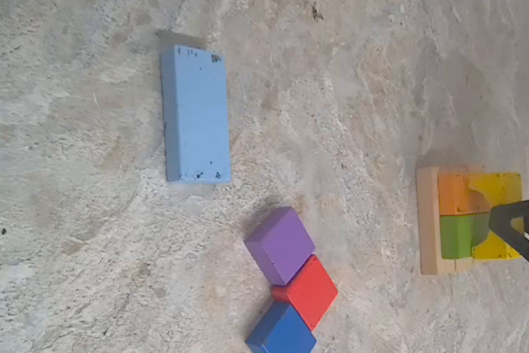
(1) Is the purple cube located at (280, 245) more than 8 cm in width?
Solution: no
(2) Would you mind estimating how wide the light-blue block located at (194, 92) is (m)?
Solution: 0.031 m
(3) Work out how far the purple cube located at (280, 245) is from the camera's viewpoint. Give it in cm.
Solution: 29.4 cm
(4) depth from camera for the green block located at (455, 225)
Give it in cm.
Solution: 39.0 cm
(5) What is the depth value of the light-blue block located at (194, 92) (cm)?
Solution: 26.0 cm
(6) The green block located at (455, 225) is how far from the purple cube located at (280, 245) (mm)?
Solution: 156 mm
